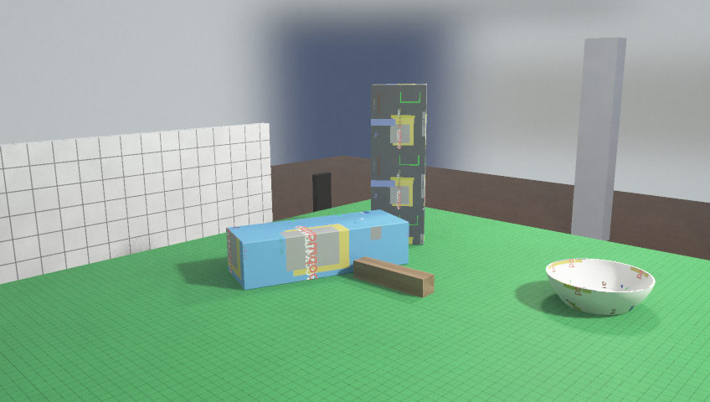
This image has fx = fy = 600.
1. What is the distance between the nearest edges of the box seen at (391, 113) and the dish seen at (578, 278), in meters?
0.190 m
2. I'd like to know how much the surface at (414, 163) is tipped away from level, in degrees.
90 deg
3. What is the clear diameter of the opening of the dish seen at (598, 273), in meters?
0.092 m
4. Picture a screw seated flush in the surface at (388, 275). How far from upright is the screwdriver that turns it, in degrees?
90 deg
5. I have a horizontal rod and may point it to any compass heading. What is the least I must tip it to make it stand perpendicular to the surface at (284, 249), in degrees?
0 deg
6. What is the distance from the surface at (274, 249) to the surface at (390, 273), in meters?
0.120 m
